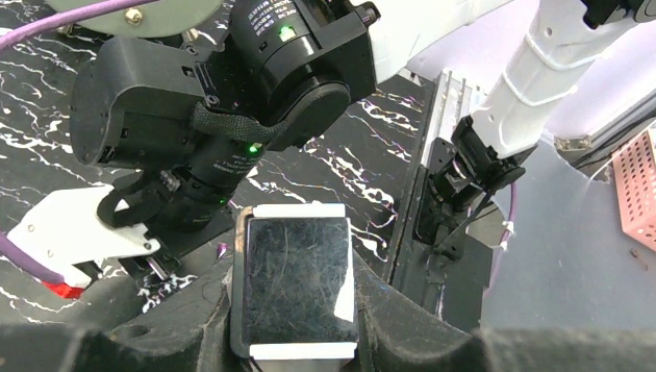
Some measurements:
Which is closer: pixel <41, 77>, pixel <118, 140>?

Pixel <118, 140>

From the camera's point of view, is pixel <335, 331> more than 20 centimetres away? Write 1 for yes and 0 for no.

0

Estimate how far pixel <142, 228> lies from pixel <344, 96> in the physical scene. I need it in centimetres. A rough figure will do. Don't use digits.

Seventeen centimetres

